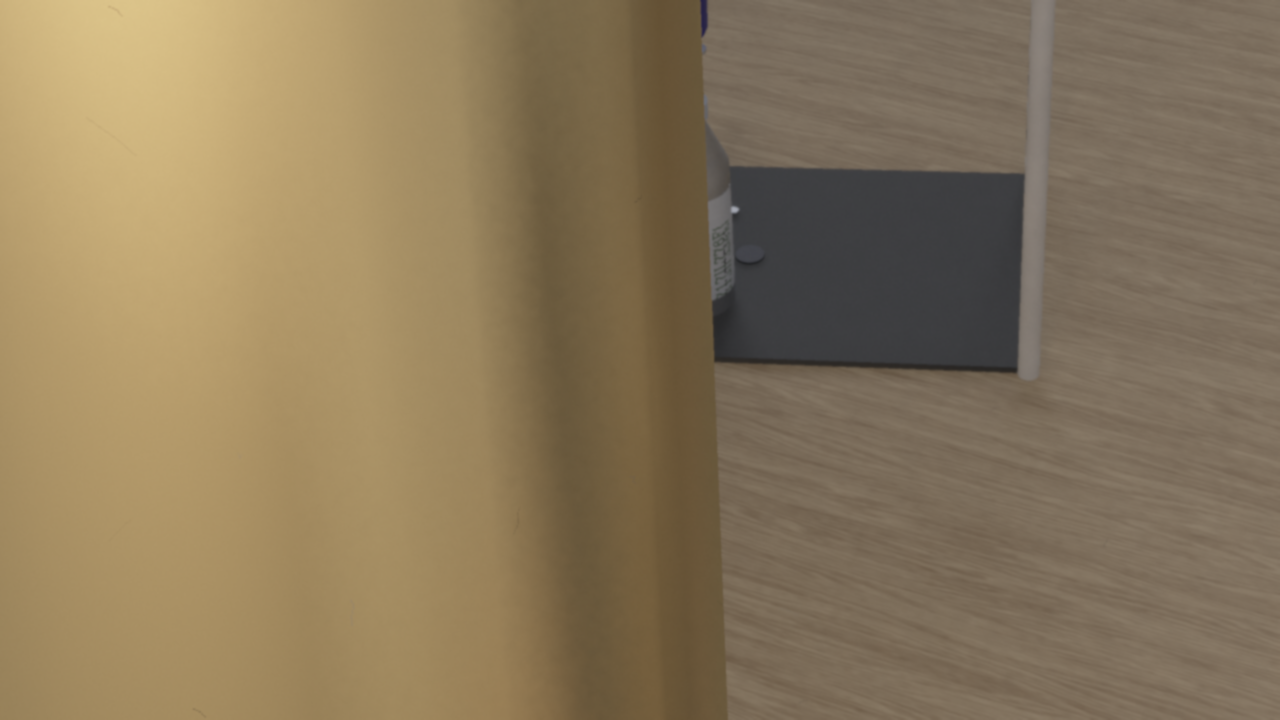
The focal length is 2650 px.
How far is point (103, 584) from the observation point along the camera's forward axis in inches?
8.30

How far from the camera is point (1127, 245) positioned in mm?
2023

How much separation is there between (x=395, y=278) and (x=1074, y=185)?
1.93 m

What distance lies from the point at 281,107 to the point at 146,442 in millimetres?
29

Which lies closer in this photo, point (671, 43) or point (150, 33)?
point (150, 33)

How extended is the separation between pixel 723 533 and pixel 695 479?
1560 millimetres

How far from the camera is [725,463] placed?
6.071ft

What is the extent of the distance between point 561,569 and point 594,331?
20 millimetres

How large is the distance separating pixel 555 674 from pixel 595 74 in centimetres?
5.1

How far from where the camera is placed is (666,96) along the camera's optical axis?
222 mm

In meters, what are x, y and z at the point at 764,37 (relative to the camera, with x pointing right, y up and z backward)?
(0.108, 0.279, -2.292)

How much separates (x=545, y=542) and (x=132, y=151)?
48 millimetres

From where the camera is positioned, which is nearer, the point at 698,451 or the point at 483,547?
the point at 483,547

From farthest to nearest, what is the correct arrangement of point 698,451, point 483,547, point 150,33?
point 698,451, point 483,547, point 150,33

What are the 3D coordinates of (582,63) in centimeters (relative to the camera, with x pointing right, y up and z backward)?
(-0.5, 2.3, -20.9)

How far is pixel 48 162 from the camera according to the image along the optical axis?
0.20 m

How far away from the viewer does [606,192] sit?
21.4 cm

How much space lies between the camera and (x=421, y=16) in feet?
0.65

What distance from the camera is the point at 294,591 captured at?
210 mm

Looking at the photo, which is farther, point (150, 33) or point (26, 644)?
point (26, 644)

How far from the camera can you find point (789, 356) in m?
1.93

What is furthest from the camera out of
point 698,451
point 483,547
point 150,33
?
point 698,451

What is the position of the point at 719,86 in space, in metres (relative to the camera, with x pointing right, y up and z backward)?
(0.067, 0.231, -2.235)
